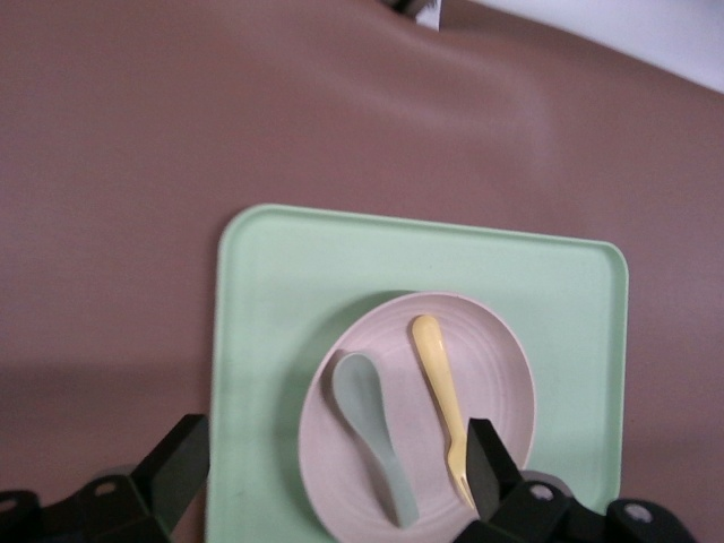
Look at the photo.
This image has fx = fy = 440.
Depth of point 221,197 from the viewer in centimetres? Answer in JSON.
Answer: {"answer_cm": 28.3}
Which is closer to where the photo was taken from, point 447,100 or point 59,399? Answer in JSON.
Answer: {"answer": "point 59,399"}
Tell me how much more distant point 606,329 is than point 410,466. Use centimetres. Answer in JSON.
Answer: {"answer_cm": 9.0}
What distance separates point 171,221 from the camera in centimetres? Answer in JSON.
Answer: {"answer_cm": 27.1}
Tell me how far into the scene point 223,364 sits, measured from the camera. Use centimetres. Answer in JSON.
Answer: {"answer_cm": 28.0}
